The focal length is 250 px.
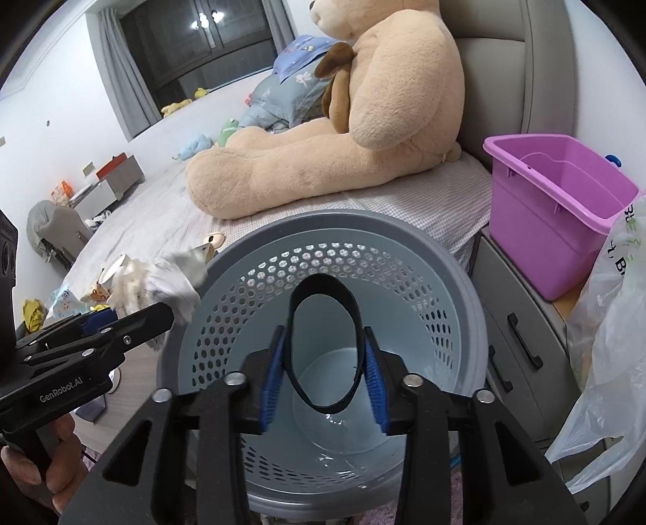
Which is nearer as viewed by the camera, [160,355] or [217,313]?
[160,355]

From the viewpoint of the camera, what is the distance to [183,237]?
1.981ft

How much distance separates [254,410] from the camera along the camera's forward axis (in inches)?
2.56

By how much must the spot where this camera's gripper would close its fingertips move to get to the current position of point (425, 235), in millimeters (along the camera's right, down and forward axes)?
(84, -66, 64)

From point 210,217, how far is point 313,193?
32.0cm

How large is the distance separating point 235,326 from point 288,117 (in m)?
0.853

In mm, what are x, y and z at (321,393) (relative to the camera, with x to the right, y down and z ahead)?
(-4, 191, 351)

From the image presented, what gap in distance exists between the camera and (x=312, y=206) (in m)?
0.537

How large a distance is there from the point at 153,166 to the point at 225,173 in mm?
1610

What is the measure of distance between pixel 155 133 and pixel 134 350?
1.865 metres

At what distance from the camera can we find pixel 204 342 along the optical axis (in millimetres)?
230

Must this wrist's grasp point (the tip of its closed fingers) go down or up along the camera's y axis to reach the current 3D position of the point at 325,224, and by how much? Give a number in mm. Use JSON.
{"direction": "up", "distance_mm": 84}

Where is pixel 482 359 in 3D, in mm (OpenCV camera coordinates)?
(93, 52, 117)

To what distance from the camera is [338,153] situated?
0.450 m

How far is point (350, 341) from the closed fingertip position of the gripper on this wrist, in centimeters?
26.3

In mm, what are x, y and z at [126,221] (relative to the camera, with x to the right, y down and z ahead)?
(-980, -242, 926)

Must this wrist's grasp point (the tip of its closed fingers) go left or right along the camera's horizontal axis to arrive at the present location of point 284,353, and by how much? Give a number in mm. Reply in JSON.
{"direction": "left", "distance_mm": 19}

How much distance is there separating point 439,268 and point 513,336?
0.381 m

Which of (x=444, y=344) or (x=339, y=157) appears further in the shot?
(x=339, y=157)

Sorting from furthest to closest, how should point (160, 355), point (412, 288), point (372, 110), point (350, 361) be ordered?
point (350, 361), point (372, 110), point (412, 288), point (160, 355)

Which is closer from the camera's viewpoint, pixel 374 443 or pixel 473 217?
pixel 374 443

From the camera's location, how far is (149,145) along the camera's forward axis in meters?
1.361

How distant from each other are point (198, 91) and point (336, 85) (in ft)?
6.325

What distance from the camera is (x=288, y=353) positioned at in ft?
0.357

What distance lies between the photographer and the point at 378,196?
19.59 inches

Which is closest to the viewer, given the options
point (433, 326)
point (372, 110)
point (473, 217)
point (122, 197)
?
point (433, 326)

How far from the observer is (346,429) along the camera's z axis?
0.322m
